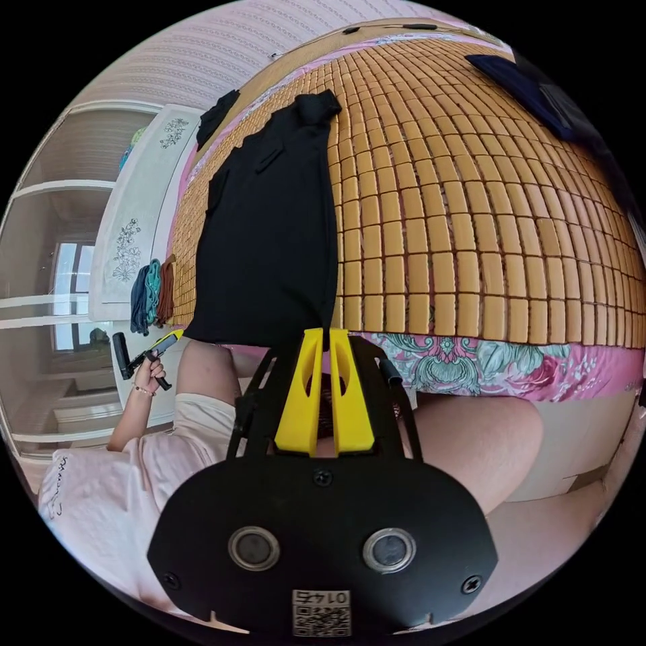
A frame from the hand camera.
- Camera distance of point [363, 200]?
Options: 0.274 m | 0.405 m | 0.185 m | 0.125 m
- 0.185 m
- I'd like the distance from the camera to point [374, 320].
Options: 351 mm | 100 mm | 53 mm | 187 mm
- 187 mm
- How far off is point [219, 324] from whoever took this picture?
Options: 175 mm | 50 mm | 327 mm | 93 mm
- 327 mm
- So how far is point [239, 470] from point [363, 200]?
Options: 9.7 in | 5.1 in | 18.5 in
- 9.7 in
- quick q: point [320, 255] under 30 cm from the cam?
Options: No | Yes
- Yes
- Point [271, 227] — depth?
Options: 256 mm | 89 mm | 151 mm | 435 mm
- 256 mm
